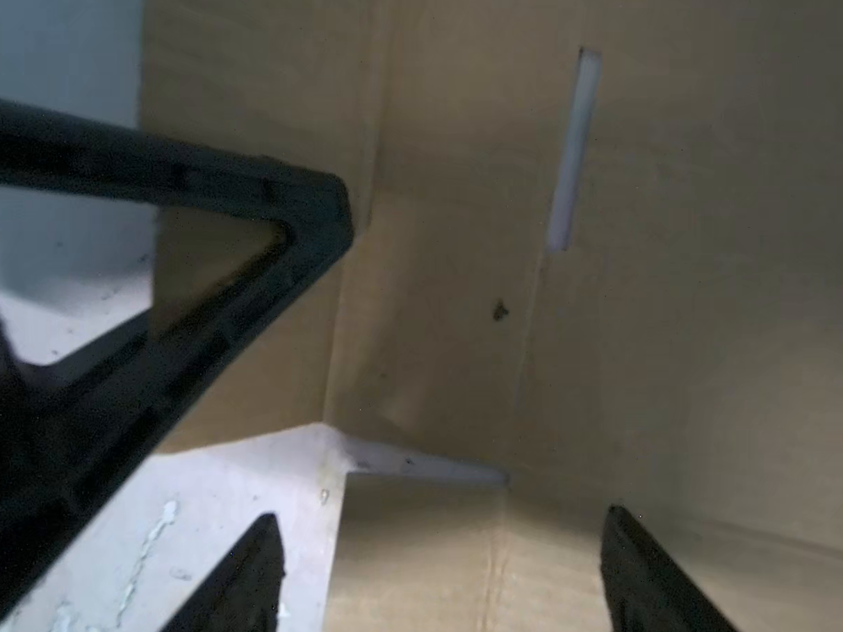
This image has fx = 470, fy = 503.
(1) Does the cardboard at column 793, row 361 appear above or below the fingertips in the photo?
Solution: In the photo, the cardboard at column 793, row 361 is above the fingertips.
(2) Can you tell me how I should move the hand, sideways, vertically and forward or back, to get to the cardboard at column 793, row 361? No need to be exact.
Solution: 8 centimetres to the right, 3 centimetres up and 2 centimetres forward in the hand's frame.
